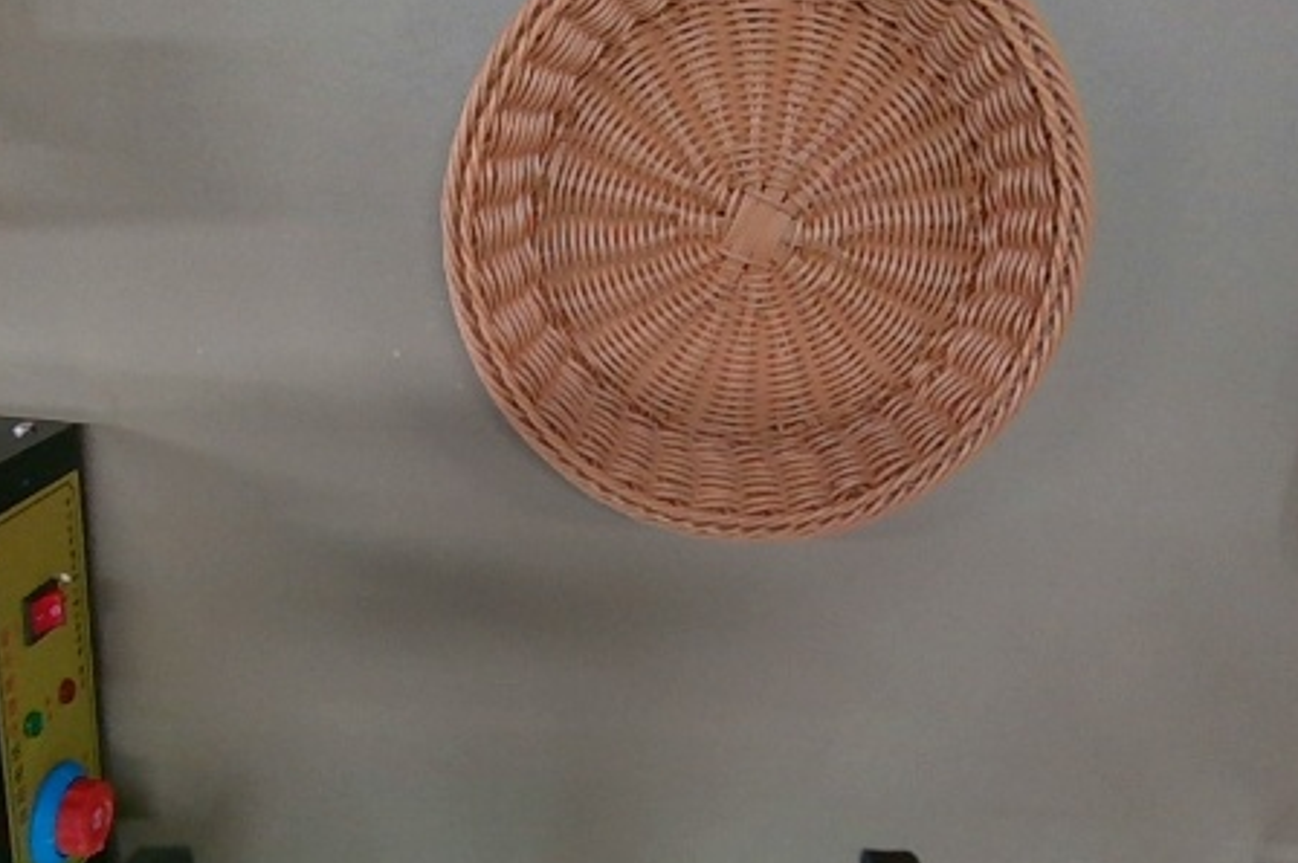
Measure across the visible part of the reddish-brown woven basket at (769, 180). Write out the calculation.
Actual size ≈ 29.0 cm
Edge pixels: (444, 209), (1087, 209)
Apparent size = 1087 − 444 = 643 px
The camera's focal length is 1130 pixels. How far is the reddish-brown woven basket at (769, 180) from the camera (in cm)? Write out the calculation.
Depth = focal length × actual size / apparent size = 1130 × 29.0 / 643 = 51.0 cm
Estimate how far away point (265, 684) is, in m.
0.650
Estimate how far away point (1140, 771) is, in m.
0.654
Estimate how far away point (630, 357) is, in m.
0.574
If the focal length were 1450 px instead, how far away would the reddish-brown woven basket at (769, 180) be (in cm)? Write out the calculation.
Depth = focal length × actual size / apparent size = 1450 × 29.0 / 643 = 65.4 cm
